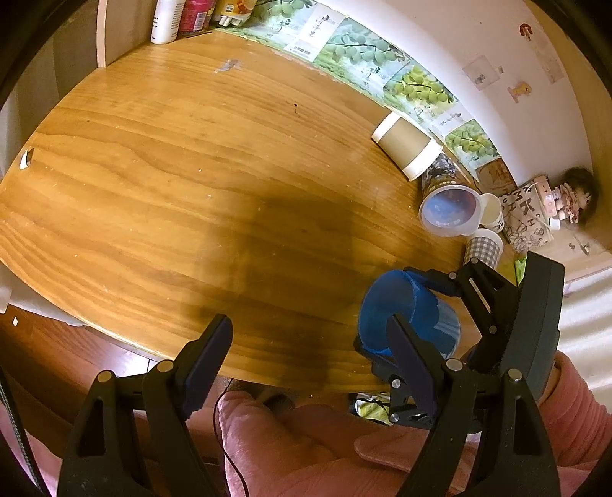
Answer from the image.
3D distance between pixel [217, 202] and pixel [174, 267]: 6.1 centimetres
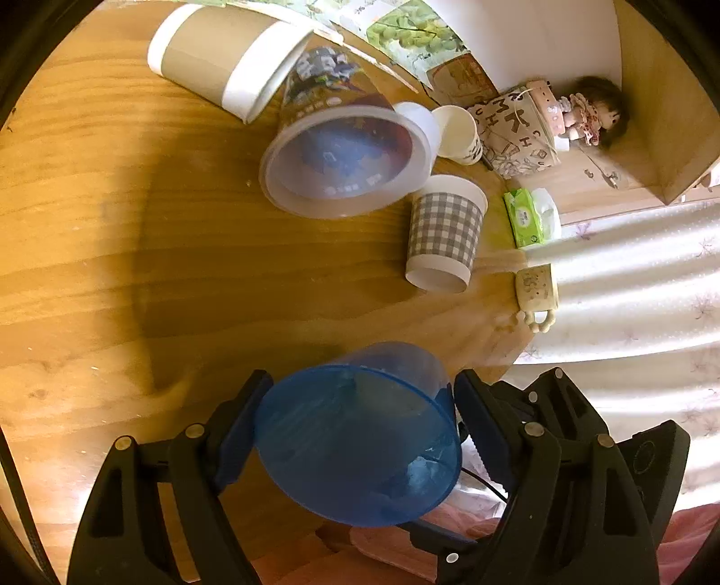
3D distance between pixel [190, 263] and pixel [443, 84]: 55.6 centimetres
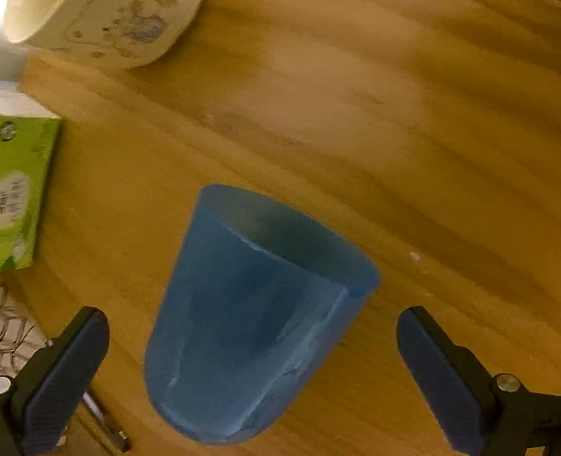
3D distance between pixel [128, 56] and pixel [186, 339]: 14.1 centimetres
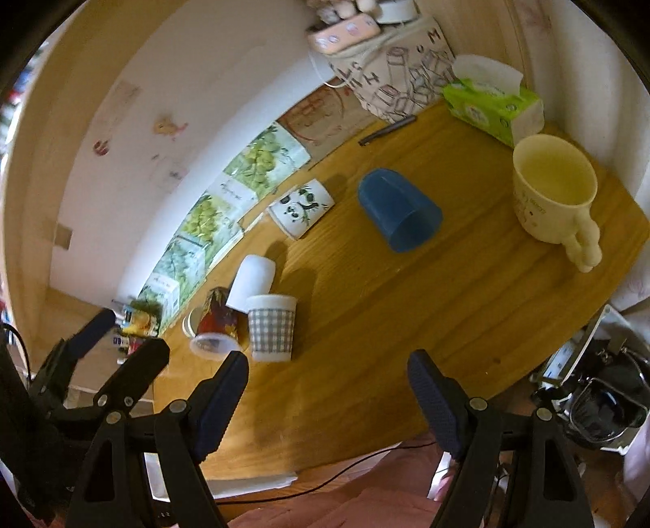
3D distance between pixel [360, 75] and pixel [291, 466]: 58.7 centimetres
